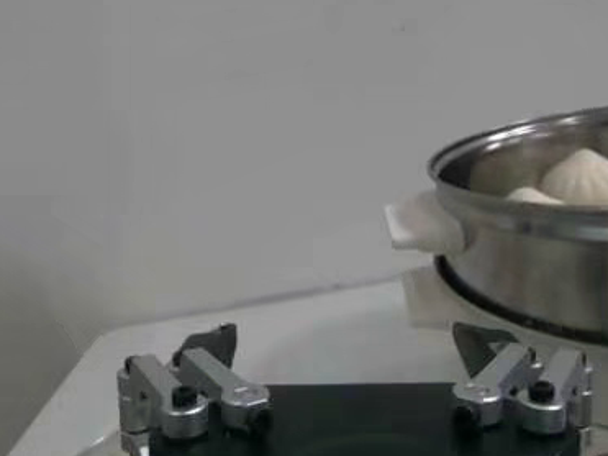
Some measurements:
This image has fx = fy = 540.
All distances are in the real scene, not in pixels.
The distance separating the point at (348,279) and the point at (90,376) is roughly 34.3 cm.
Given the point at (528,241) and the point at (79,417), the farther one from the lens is the point at (79,417).
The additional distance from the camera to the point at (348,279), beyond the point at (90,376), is 10.4 cm.
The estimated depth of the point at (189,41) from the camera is 64.5 cm.
